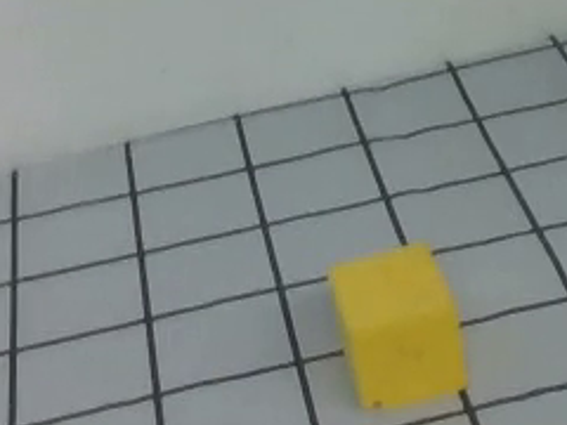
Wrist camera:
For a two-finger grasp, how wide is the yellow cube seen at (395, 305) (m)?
approx. 0.035 m
